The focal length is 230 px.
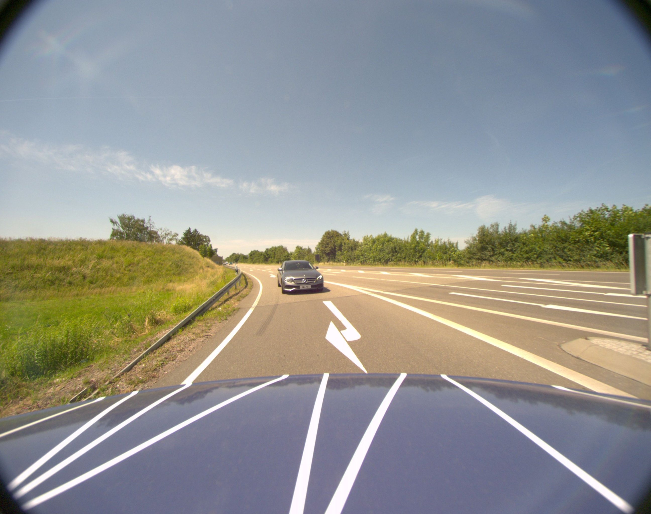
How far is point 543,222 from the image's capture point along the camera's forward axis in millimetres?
21178

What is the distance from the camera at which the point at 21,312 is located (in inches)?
654

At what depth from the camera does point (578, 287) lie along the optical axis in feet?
31.8

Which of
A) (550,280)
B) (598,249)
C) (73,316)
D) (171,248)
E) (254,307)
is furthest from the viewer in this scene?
(171,248)

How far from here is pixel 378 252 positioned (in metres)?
40.3

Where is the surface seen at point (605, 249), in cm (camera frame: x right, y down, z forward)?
(2051, -76, 1680)

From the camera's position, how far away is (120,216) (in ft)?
241

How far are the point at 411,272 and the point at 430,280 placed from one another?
7.02 metres

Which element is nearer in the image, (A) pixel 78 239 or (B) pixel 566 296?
(B) pixel 566 296

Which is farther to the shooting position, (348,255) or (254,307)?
(348,255)

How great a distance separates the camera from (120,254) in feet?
110

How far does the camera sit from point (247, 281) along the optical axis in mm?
18664

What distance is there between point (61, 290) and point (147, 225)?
63174mm

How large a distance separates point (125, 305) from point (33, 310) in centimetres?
615

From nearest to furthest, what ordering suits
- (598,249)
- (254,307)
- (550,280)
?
(254,307)
(550,280)
(598,249)

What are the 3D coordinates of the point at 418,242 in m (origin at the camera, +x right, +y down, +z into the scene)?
(14.13, -2.65, 35.30)

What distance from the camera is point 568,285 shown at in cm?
1021

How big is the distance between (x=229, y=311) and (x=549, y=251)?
83.4ft

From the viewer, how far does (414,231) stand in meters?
37.0

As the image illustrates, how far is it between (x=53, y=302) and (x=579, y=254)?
151 ft

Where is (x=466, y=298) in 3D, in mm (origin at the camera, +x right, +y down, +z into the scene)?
(4981, 1390, 8178)

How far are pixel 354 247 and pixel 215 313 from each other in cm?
4294

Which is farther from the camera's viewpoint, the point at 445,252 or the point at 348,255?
the point at 348,255
